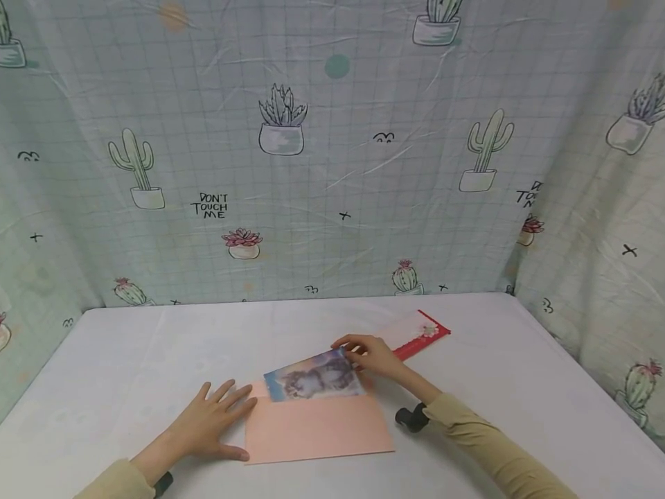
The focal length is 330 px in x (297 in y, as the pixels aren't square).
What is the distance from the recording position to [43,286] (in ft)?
1.860

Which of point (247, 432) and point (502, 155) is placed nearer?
point (247, 432)

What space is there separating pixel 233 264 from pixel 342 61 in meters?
0.465

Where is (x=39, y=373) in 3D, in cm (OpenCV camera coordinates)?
(-54.9, 25.8, 54.6)

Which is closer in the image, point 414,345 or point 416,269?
point 414,345

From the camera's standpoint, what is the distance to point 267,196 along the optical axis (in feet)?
2.017

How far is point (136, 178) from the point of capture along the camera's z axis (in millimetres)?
557

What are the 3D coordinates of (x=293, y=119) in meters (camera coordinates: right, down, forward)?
(-0.066, -0.239, 0.540)

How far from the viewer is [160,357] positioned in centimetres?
60.4

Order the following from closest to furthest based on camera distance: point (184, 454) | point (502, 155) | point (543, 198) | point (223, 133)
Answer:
point (184, 454) < point (223, 133) < point (502, 155) < point (543, 198)

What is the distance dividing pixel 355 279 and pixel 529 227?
1.251 feet

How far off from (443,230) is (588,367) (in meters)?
0.370

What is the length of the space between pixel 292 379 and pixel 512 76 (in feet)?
2.155

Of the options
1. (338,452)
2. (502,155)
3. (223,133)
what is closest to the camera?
(338,452)

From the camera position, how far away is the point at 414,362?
0.627 meters

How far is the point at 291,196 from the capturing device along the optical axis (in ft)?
2.032

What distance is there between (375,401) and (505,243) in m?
0.453

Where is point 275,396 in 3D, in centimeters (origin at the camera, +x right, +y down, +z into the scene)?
(-9.7, 27.5, 54.0)

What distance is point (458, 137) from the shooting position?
613 millimetres

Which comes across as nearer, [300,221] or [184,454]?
[184,454]

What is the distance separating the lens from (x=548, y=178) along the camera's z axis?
0.679 meters

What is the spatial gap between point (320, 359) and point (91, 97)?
23.84 inches

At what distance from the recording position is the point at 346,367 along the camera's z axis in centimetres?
58.0
